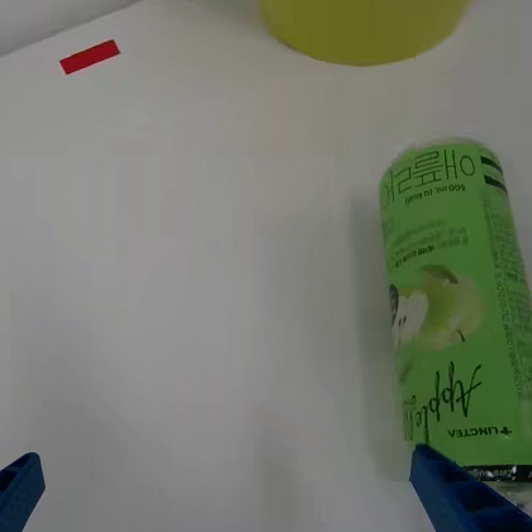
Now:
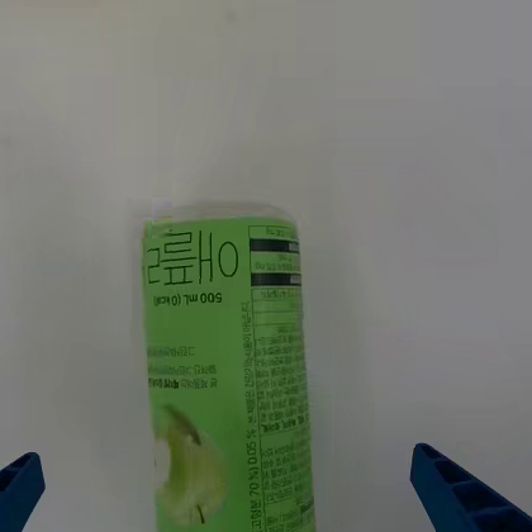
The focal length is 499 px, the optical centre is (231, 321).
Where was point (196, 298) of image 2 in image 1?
[446, 188]
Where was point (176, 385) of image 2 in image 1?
[431, 248]
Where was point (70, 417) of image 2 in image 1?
[302, 329]
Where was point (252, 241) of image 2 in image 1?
[482, 158]
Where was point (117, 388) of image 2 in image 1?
[342, 309]
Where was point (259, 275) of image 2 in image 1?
[489, 178]
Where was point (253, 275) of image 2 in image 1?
[486, 176]
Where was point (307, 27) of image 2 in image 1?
[474, 85]
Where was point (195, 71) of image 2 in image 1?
[395, 109]
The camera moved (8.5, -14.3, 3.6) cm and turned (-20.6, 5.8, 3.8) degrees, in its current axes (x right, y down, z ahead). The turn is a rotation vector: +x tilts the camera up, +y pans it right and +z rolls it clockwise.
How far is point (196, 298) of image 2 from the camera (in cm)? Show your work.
Match in image 1: (446, 188)
Lens distortion: small
With the camera's turn undone = (446, 188) rotated by (20.6, -5.8, -3.8) degrees = (405, -40)
Shift in y = -40 - 298 = -338 px
Pixels from centre = -40 - 321 = -361 px
Depth = (focal length × move down - pixels from centre × move ahead) / shift = (499 × (-14.3) - (-361) × 3.6) / (-338) = (-7135.7 - (-1299.6)) / (-338) = -5836.1 / (-338) = 17.3 cm
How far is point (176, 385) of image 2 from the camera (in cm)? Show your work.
Match in image 1: (431, 248)
Lens distortion: small
With the camera's turn undone = (431, 248) rotated by (20.6, -5.8, -3.8) degrees = (384, 39)
Shift in y = 39 - 385 = -346 px
Pixels from centre = 39 - 321 = -282 px
Depth = (focal length × move down - pixels from centre × move ahead) / shift = (499 × (-14.3) - (-282) × 3.6) / (-346) = (-7135.7 - (-1015.2)) / (-346) = -6120.5 / (-346) = 17.7 cm
